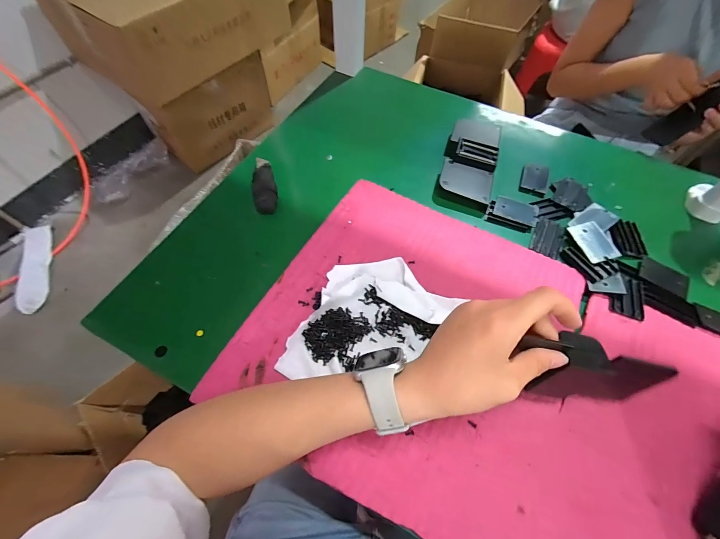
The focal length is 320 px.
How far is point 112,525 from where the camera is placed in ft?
0.593

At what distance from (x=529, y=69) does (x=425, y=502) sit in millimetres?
1667

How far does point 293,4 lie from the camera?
154.0 centimetres

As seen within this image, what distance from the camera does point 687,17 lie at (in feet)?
1.864

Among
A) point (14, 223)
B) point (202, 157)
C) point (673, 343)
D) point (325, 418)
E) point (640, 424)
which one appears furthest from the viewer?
point (202, 157)

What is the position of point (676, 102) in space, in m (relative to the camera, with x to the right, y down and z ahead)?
(0.553, -0.291, 0.553)

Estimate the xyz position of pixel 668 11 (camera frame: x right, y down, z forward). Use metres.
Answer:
(0.562, -0.469, 0.576)

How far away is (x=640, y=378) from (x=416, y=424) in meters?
0.225

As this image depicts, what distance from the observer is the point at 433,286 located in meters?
0.372

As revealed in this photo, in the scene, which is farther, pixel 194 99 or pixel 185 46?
pixel 194 99

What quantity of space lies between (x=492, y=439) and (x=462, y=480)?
46 mm

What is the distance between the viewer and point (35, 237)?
1.162 m

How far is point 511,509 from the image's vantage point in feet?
0.875

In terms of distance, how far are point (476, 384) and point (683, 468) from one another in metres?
0.238

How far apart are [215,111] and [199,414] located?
1397mm

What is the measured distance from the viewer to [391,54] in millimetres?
1995

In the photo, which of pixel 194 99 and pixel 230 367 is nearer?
pixel 230 367

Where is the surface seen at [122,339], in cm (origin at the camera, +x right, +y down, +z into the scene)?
(-25.3, 7.4, 33.8)

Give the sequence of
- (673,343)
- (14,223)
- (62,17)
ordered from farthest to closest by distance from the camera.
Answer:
(14,223)
(62,17)
(673,343)

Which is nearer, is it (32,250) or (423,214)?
(423,214)

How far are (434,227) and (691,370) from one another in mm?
298

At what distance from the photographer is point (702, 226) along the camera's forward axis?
0.431m

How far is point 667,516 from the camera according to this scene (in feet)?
0.874
